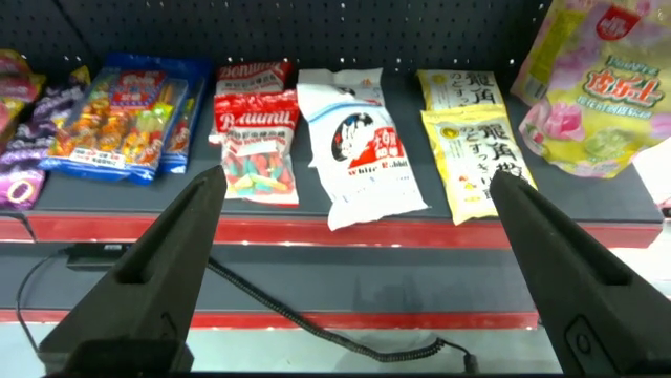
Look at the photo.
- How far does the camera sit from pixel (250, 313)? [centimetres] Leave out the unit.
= 77.4
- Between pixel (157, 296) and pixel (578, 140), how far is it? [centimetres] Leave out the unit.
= 54.1
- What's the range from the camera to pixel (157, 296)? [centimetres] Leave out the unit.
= 7.6
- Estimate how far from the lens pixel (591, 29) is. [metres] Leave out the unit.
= 0.415
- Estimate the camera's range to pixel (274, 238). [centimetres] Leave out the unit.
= 46.2
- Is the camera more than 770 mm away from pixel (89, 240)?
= No
